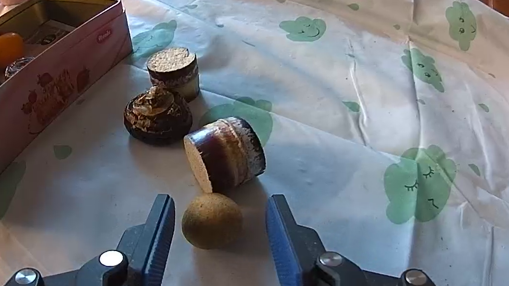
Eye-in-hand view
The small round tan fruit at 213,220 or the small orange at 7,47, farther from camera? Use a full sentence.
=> In terms of distance to the camera, between the small round tan fruit at 213,220 and the small orange at 7,47 the larger belongs to the small orange.
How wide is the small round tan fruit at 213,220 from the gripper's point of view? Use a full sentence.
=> Edge to edge, the small round tan fruit at 213,220 spans 2.5 cm.
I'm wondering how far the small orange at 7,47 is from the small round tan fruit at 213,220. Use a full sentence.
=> The straight-line distance between the small round tan fruit at 213,220 and the small orange at 7,47 is 25.8 cm.
